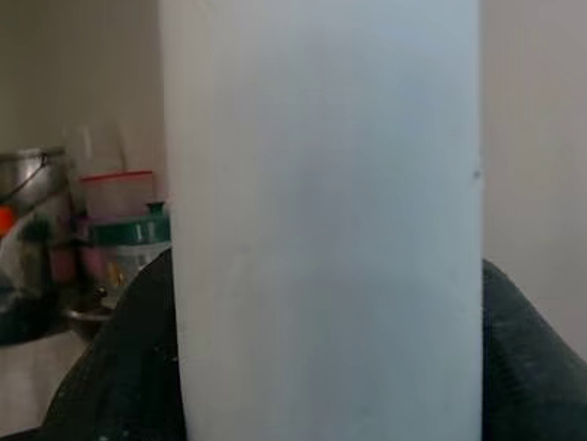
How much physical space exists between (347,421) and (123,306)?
32 millimetres

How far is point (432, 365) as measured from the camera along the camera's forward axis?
5.9cm

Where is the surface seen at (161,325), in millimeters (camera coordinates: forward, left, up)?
(69, 15, -12)

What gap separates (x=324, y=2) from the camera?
0.180 feet

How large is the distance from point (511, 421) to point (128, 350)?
1.60 inches

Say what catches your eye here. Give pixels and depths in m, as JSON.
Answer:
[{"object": "leg", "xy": [316, 194], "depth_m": 0.056}]

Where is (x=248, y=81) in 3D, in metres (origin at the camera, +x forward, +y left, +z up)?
(0.056, 0.004, 0.013)

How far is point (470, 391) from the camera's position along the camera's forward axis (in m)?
0.062

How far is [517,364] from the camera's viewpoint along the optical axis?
0.065m

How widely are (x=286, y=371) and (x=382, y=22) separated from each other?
34 millimetres

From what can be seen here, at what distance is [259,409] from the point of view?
5.8cm

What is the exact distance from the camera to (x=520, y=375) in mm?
64

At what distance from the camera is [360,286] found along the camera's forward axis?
0.057 meters

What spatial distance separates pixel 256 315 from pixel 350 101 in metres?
0.022

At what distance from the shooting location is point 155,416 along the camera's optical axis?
0.060 meters
